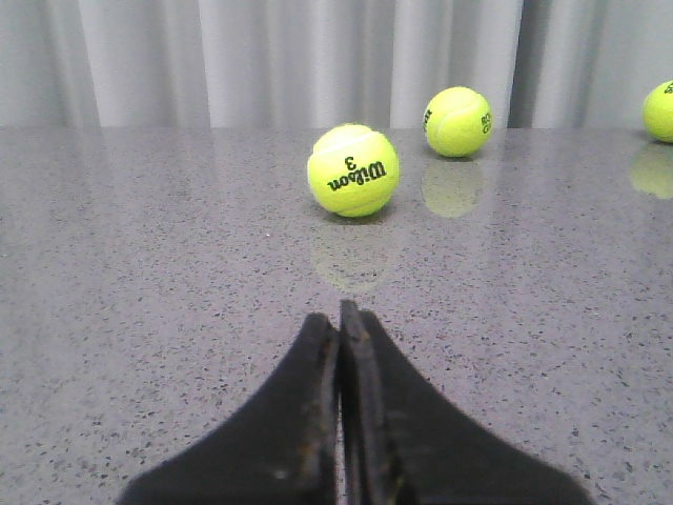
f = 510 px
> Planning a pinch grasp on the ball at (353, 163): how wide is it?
~6.6 cm
